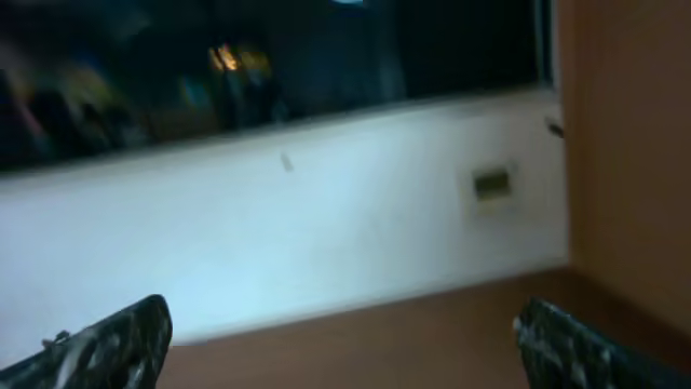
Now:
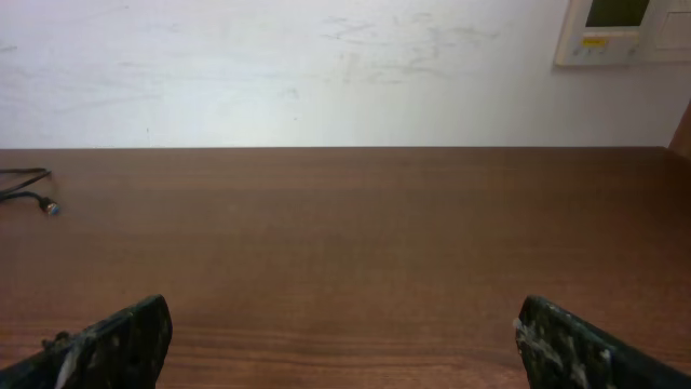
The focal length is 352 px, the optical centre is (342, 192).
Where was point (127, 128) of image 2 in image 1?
hidden
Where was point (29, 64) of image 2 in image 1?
[55, 297]
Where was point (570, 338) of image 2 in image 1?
on the gripper
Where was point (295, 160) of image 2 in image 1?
[284, 332]
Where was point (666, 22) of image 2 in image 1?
[525, 181]
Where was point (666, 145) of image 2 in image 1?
[564, 255]
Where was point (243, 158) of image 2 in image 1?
[240, 338]
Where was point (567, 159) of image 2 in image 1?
[494, 285]
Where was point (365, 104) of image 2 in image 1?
[331, 274]
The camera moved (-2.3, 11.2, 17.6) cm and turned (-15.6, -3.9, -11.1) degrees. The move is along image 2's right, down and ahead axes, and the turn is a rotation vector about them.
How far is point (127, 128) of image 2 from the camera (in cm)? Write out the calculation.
Match in image 1: hidden, so can't triangulate
Estimated depth ~ 61.2 cm
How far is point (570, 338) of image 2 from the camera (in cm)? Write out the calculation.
Match in image 1: it moves with the camera, so can't triangulate
Estimated depth ~ 7.4 cm
